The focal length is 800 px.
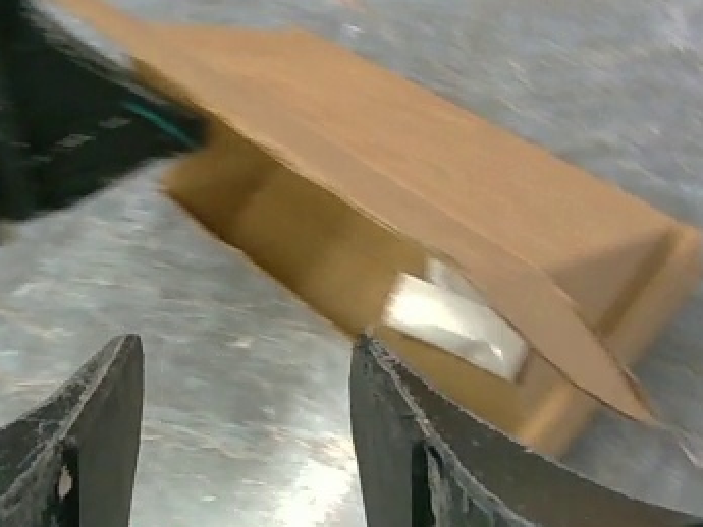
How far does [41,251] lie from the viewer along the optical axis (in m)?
0.391

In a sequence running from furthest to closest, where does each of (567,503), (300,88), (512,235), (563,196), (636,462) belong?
(636,462) → (300,88) → (563,196) → (512,235) → (567,503)

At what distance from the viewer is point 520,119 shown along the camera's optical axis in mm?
350

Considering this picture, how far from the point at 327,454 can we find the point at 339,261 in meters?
0.082

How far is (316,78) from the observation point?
11.07 inches

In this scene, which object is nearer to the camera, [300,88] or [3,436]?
[3,436]

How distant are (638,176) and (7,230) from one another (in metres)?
0.239

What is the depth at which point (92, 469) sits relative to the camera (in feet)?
0.312

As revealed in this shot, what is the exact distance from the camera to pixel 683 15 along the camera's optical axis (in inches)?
13.77

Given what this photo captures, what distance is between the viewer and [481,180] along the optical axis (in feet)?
0.792

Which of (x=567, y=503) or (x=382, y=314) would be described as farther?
(x=382, y=314)

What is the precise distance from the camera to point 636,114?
0.337 metres

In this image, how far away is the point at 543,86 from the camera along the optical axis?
353 mm

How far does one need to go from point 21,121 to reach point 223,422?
5.85 inches

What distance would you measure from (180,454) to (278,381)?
5.2cm

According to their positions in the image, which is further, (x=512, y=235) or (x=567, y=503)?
(x=512, y=235)

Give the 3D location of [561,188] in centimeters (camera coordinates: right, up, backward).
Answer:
(6.3, 2.3, -25.3)

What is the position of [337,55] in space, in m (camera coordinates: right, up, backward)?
(-0.006, 0.081, -0.313)

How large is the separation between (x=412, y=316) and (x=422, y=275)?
0.027m

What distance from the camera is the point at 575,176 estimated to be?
0.264 meters

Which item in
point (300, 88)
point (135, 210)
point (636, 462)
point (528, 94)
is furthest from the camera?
point (135, 210)

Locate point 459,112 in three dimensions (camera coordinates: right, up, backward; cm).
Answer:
(3.8, 5.4, -29.1)

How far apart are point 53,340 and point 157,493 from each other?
3.75 inches
